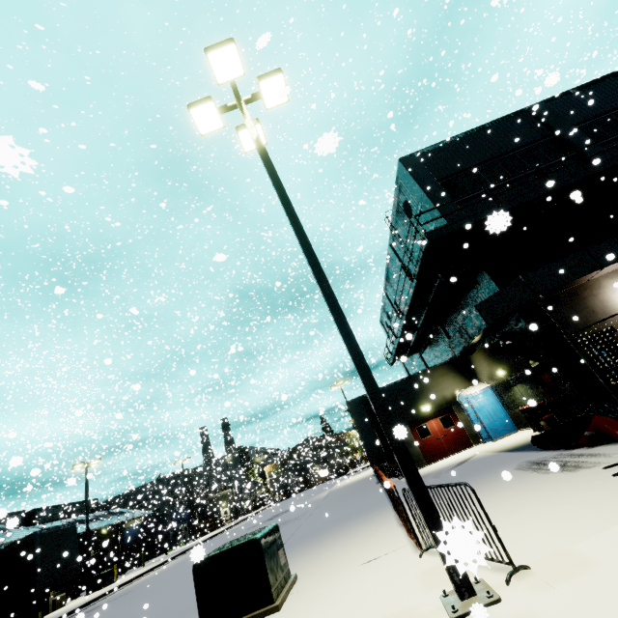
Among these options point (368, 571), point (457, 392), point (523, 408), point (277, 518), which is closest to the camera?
point (368, 571)

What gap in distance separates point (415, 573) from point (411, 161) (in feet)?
60.0

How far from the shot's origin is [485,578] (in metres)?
3.51

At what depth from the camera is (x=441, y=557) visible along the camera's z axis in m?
3.34

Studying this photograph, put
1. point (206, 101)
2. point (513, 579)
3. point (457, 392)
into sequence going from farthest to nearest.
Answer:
point (457, 392) → point (206, 101) → point (513, 579)

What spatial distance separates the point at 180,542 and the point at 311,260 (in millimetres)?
55919

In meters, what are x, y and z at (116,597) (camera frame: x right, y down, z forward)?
(-11.44, 17.11, 18.34)

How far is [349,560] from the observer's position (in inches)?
244

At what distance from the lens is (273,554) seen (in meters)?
5.91

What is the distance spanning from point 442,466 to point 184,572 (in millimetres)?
14964

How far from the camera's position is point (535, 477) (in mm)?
7164

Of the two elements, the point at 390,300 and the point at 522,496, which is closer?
the point at 522,496

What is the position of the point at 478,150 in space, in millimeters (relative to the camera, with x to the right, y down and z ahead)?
(9478, -8884, 17281)

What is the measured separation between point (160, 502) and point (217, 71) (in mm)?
59212

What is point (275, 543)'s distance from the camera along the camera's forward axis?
20.4 feet

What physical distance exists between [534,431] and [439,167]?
46.3 feet

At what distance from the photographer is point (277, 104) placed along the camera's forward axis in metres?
7.91

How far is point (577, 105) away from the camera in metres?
17.5

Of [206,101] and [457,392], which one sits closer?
[206,101]

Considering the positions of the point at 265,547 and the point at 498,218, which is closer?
the point at 498,218

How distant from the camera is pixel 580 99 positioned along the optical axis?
17641mm

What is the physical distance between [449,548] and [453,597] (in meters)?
3.45

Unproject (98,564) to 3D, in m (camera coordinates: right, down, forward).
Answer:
(-24.79, 30.01, 36.31)
